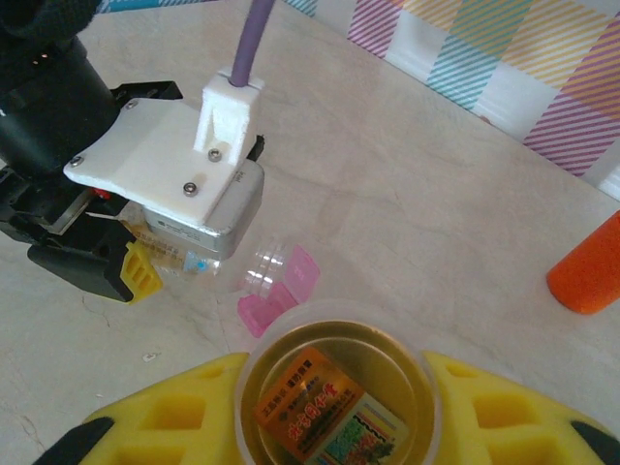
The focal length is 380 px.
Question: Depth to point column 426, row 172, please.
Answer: approx. 44.6 centimetres

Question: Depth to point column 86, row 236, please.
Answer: approx. 17.3 centimetres

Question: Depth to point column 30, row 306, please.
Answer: approx. 26.1 centimetres

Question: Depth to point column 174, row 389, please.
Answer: approx. 7.1 centimetres

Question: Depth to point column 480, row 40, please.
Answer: approx. 52.4 centimetres

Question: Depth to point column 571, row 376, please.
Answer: approx. 30.1 centimetres

